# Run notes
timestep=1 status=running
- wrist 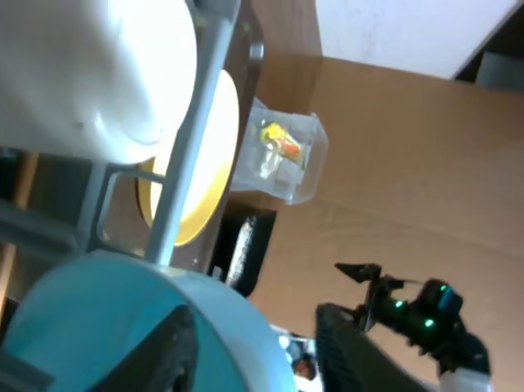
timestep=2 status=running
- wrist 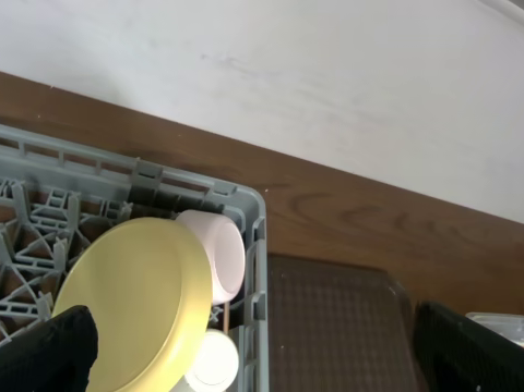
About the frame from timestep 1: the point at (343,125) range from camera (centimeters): 104.3
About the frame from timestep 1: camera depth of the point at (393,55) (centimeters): 93.8
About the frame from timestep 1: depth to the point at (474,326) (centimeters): 96.5
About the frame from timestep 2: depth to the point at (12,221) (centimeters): 38.9
